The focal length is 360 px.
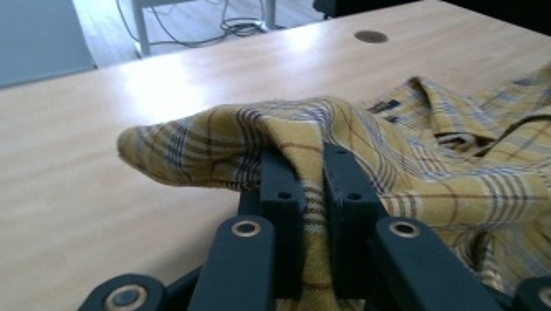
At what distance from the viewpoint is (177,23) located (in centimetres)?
206.1

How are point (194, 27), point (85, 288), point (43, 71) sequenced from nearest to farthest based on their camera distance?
point (85, 288)
point (43, 71)
point (194, 27)

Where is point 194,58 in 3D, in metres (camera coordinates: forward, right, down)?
(0.456, -0.103, -0.124)

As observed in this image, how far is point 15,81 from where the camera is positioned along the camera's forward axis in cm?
141.6

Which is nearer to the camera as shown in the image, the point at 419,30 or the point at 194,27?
the point at 419,30

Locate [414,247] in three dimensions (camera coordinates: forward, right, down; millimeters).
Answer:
(67, 26, 17)

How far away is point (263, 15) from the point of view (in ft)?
6.960

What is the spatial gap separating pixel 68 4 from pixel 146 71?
1.263 meters

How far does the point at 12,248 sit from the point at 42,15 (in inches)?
57.29

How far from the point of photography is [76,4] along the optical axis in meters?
2.445

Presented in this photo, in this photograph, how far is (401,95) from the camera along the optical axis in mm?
355

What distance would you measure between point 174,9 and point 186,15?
0.146 m

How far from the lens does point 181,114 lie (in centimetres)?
35.7

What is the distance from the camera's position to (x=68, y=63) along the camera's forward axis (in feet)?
4.917

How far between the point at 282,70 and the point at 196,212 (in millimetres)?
236

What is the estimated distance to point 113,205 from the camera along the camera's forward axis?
264mm

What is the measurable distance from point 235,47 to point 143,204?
0.291 m

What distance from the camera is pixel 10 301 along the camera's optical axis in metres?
0.206

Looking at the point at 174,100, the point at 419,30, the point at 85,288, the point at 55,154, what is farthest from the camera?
the point at 419,30

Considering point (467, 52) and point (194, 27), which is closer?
point (467, 52)

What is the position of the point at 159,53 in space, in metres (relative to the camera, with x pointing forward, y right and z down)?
(1.756, -0.570, -0.501)

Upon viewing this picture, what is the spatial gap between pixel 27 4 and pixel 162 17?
901 mm

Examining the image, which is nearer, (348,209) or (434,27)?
(348,209)
